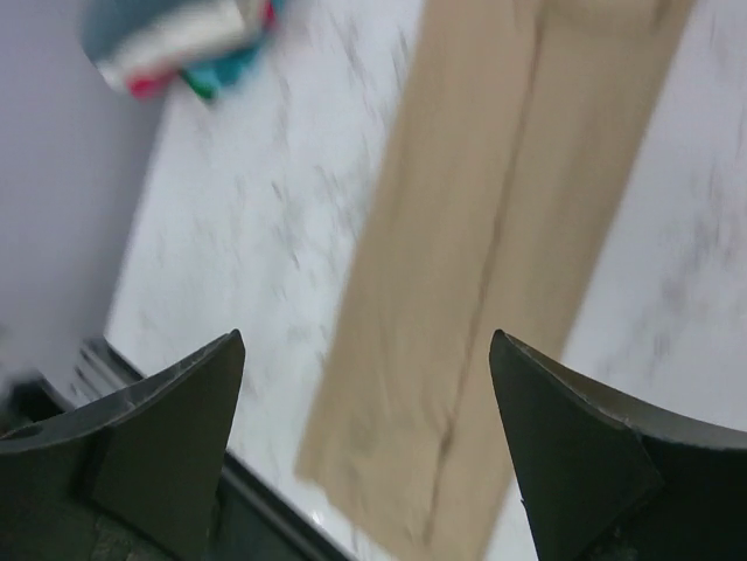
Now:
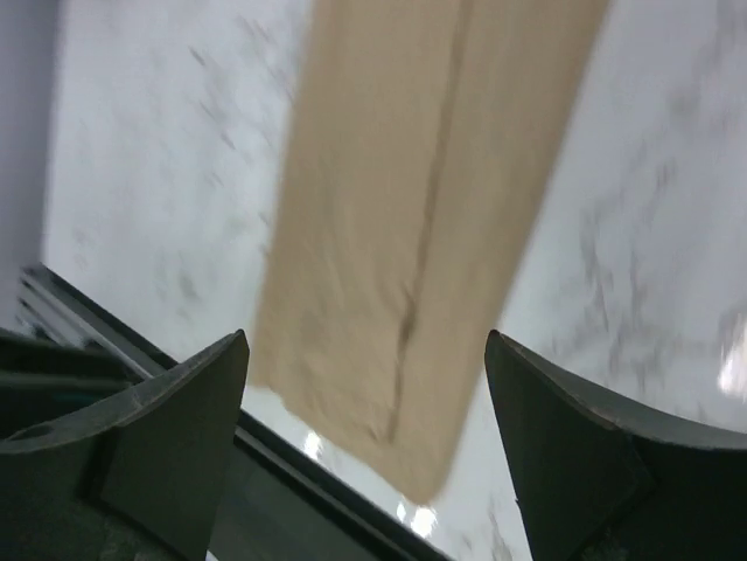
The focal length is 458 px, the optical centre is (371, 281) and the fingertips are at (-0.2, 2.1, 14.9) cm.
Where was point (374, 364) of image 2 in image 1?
[414, 472]
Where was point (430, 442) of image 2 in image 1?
[461, 546]
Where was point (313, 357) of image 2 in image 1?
[359, 459]
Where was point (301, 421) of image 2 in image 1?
[343, 516]
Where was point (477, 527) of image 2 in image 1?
out of view
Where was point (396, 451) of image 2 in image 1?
[430, 552]
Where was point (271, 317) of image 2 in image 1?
[323, 417]
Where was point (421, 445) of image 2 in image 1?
[454, 549]
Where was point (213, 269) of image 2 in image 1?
[271, 368]
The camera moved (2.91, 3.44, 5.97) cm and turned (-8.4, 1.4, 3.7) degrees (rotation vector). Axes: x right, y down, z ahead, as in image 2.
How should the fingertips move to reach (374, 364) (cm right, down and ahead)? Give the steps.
In image 1: (414, 472)
Lens distortion: small
Corrected for the turn = (414, 472) rotated by (8.4, -1.4, -3.7) degrees = (410, 394)
Shift in x = 410 - 374 = 36 px
Pixels from centre = 410 - 371 = 39 px
Depth = (focal length * move right - pixels from centre * move ahead) / shift = (458 * 2.91 - 39 * 5.97) / 36 = (1332.78 - 232.83) / 36 = 1099.95 / 36 = 30.6 cm
Right of the camera = (x - centre x) * depth / focal length = (374 - 371) * 30.6 / 458 = 0.2 cm
Down from the camera = (y - centre y) * depth / focal length = (364 - 281) * 30.6 / 458 = 5.5 cm
Offset = (right, down, depth) - fingertips = (0.2, 5.5, 30.6) - (-0.2, 2.1, 14.9) = (0.4, 3.4, 15.7) cm
Would closing now pinch that exact spot? no
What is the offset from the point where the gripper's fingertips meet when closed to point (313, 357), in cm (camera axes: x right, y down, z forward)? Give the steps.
In image 1: (359, 459)
Lens distortion: small
Corrected for the turn = (359, 459) rotated by (8.4, -1.4, -3.7) degrees = (357, 386)
Shift in x = 357 - 313 = 44 px
Pixels from centre = 357 - 371 = -14 px
Depth = (focal length * move right - pixels from centre * move ahead) / shift = (458 * 2.91 - (-14) * 5.97) / 44 = (1332.78 - (-83.58)) / 44 = 1416.36 / 44 = 32.2 cm
Right of the camera = (x - centre x) * depth / focal length = (313 - 371) * 32.2 / 458 = -4.1 cm
Down from the camera = (y - centre y) * depth / focal length = (357 - 281) * 32.2 / 458 = 5.3 cm
Offset = (right, down, depth) - fingertips = (-4.1, 5.3, 32.2) - (-0.2, 2.1, 14.9) = (-3.9, 3.2, 17.3) cm
Would closing now pinch that exact spot? no
